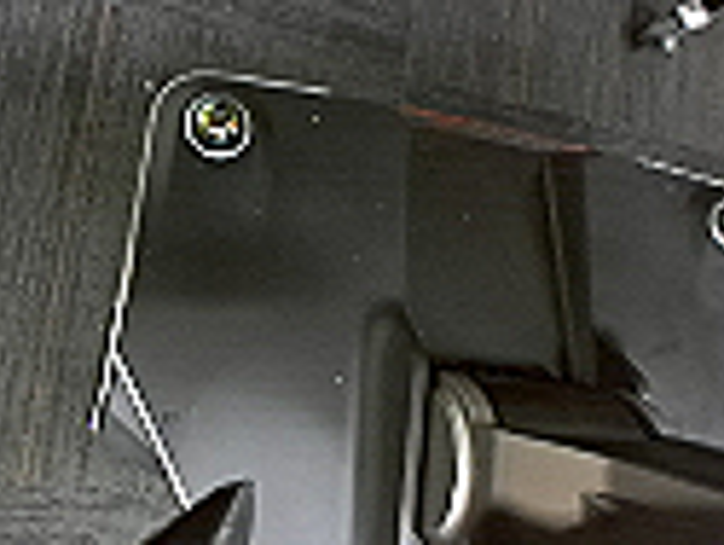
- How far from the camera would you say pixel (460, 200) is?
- 539 mm.
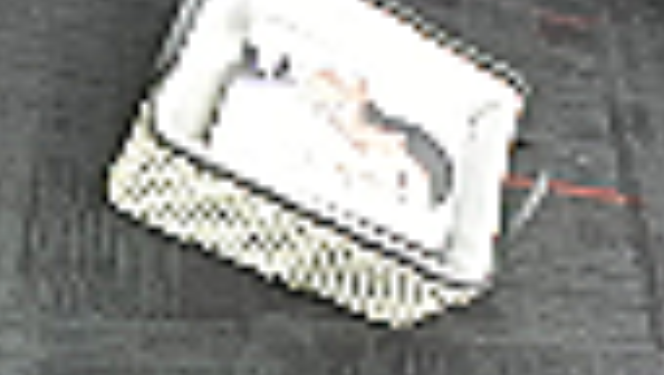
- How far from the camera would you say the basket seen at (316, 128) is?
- 756 mm.
